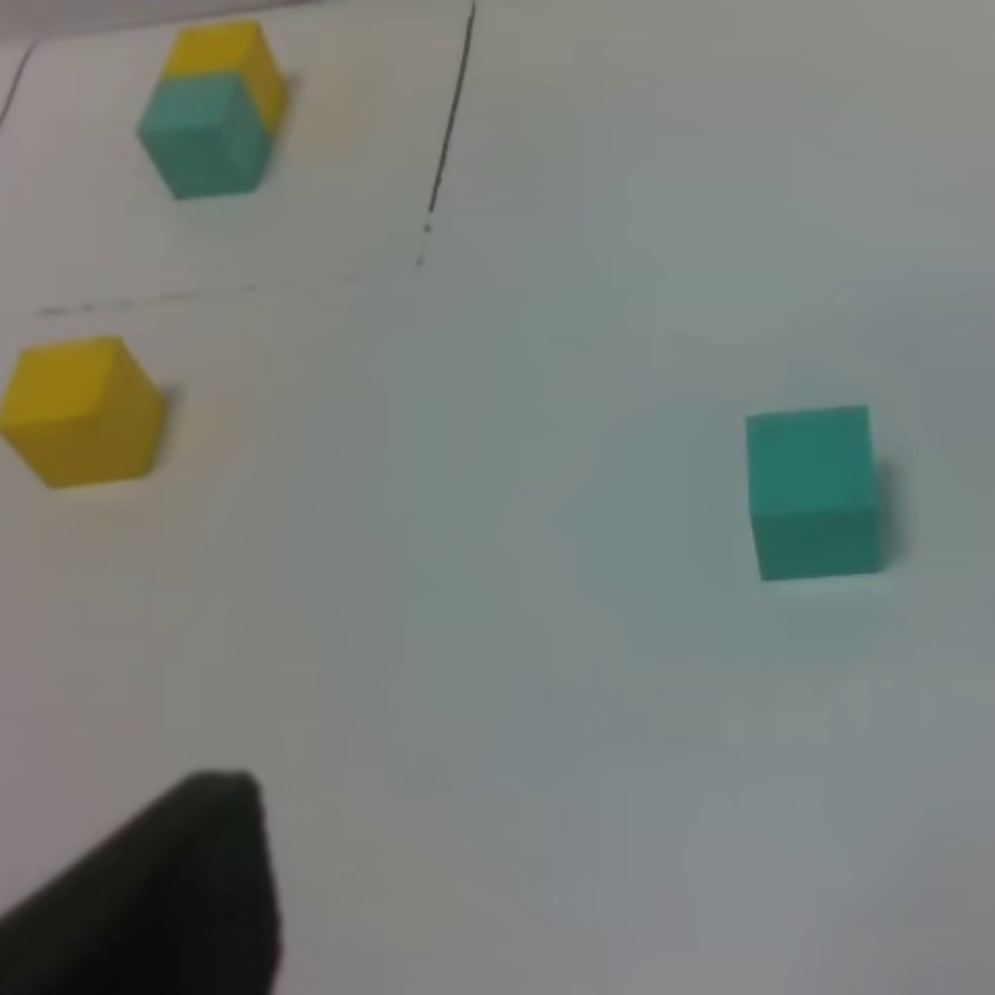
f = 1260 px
If the left and right halves of the photo were swapped, would the teal cube located at (815, 508) end up in the left half?
Answer: yes
Would panning the wrist camera slightly right bring the yellow cube located at (79, 413) nearer the image centre?
Answer: no
With zero at the image's left edge, would a horizontal ruler reading at the yellow cube located at (79, 413) exceed one at the teal cube located at (815, 508)?
Answer: no
